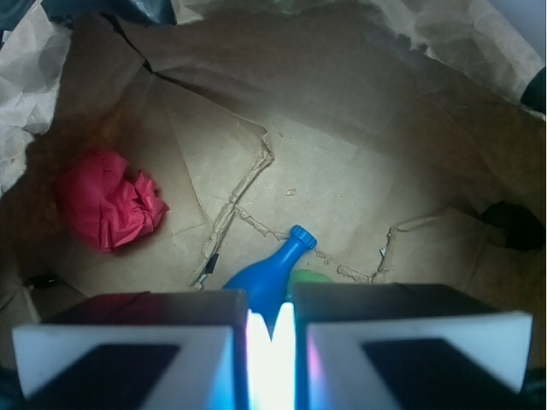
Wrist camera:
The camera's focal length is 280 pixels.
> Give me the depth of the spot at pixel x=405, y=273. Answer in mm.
174 mm
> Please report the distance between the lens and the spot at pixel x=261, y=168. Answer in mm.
182 mm
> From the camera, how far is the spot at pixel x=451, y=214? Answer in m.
0.172 m
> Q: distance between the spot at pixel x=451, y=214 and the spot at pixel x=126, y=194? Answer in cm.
19.6 cm
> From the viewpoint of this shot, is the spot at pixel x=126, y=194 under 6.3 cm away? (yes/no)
no
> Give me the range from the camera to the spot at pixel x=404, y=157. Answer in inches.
6.8 in
